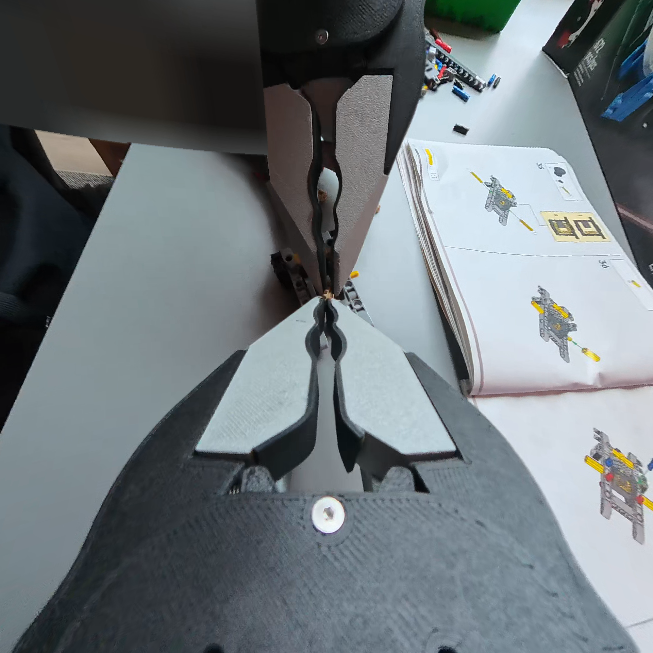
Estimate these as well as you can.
more remote of the spot at pixel 209,223 and the spot at pixel 649,72 ... The spot at pixel 649,72
farther object (the spot at pixel 67,280 | the spot at pixel 314,89) ... The spot at pixel 67,280
proximity winner the spot at pixel 323,149 vs the spot at pixel 573,112 ... The spot at pixel 323,149
the spot at pixel 67,280–the spot at pixel 209,223 distance ... 111mm
d(the spot at pixel 573,112, the spot at pixel 649,72) ... 72mm
range to the spot at pixel 634,626 ... 150mm
estimated 3D distance, the spot at pixel 323,149 to the spot at pixel 314,89 ... 38mm
